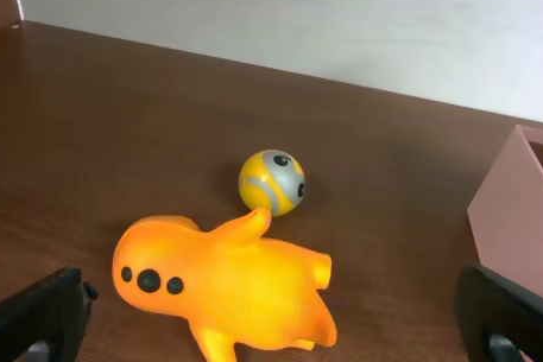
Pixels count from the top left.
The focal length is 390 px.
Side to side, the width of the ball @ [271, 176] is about 5 cm.
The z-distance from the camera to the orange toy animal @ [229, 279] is 21 cm.
